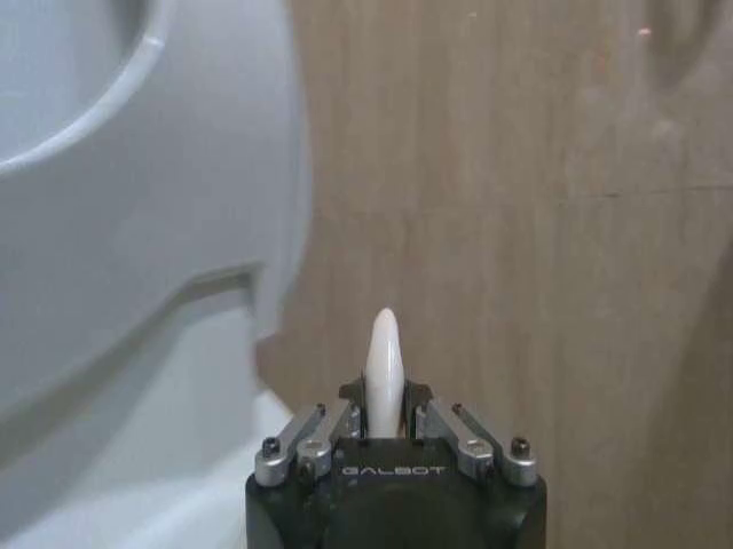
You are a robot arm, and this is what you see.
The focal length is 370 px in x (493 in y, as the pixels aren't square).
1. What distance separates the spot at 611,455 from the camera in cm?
40.8 cm
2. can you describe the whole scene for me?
a black and silver gripper reaches in from the bottom, holding a smooth white object with a rounded, tapered tip. on the left there's a big white fixture with curved edges that looks like a toilet. the rest of the view is a brownish tiled surface with some soft shadows and reflections.
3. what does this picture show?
it's a view from a robot gripper holding a slim white object, with a large white bathroom-style fixture beside a brown tiled surface.
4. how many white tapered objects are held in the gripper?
there's just one.
